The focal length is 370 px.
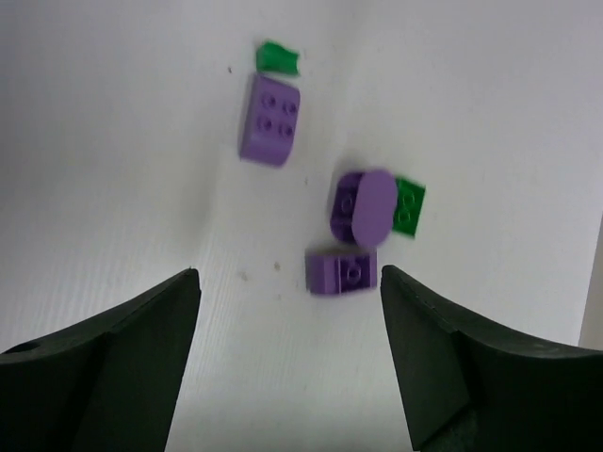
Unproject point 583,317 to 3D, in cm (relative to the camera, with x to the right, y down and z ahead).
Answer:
(39.6, 12.6, 52.0)

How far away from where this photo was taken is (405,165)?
34.1 cm

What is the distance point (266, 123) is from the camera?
0.832ft

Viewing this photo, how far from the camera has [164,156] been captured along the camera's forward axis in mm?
243

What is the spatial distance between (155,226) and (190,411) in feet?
0.44

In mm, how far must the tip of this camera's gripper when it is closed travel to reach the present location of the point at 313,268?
145

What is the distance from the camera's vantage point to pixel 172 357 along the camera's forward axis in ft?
0.39

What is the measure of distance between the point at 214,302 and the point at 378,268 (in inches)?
5.83

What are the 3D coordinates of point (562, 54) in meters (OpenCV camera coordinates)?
(0.317, -0.213, 0.450)

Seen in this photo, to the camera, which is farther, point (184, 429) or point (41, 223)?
point (184, 429)

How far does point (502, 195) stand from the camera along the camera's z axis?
0.41 meters

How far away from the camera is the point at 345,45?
302mm

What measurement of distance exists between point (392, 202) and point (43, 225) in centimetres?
23.7

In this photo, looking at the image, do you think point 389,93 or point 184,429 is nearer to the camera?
point 184,429

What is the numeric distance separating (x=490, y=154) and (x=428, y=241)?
12.6 cm

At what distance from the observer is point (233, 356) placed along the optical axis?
27.5cm

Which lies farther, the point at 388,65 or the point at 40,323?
the point at 388,65

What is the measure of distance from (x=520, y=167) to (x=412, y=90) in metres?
0.18

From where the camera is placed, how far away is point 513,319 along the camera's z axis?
43.8cm

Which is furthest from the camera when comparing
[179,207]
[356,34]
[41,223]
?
[356,34]

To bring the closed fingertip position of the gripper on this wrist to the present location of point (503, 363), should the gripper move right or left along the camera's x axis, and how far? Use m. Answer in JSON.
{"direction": "right", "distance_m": 0.038}

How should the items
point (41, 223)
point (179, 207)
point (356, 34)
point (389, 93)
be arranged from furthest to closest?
point (389, 93) → point (356, 34) → point (179, 207) → point (41, 223)

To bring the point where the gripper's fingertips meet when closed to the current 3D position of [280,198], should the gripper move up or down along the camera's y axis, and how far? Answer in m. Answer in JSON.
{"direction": "up", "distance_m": 0.042}

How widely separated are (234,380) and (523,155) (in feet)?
1.29

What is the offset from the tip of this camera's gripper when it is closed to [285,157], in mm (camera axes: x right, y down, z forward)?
(-8, -70, 118)

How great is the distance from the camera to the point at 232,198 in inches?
10.51

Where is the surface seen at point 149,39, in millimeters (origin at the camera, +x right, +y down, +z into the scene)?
(-98, -120, 234)
